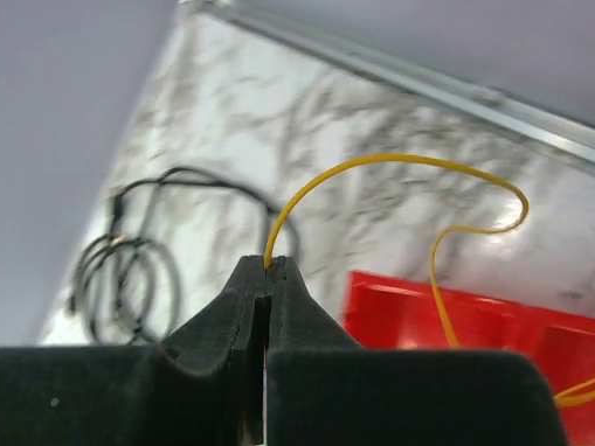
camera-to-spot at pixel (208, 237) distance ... 51.7 cm
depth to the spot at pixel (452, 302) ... 31.0 cm
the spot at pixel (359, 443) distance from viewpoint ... 3.0 cm
